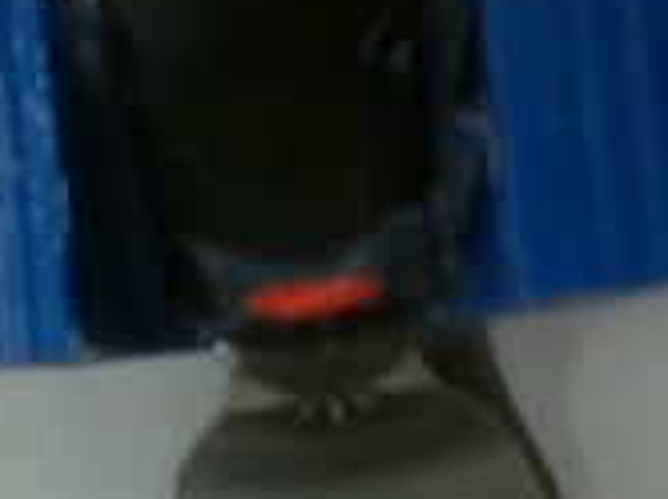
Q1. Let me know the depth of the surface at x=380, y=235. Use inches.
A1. It's roughly 3.3in from the lens.

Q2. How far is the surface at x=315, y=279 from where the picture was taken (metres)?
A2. That's 0.084m.

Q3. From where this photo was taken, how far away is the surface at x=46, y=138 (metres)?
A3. 0.073m, roughly.

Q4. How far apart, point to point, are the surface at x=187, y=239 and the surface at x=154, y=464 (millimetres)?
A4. Estimated: 48mm.

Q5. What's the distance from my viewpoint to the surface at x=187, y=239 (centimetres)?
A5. Its depth is about 8.3cm.

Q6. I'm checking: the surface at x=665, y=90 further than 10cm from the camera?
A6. Nope

